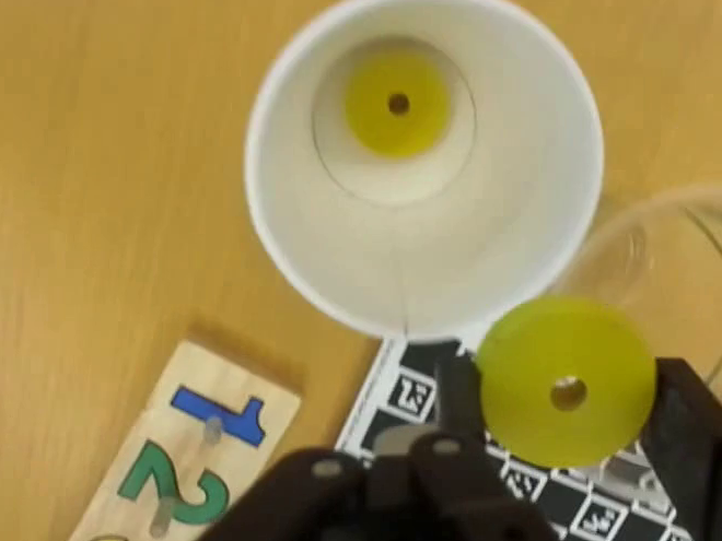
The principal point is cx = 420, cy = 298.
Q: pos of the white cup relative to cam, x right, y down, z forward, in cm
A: [0.0, -2.0, 27.1]
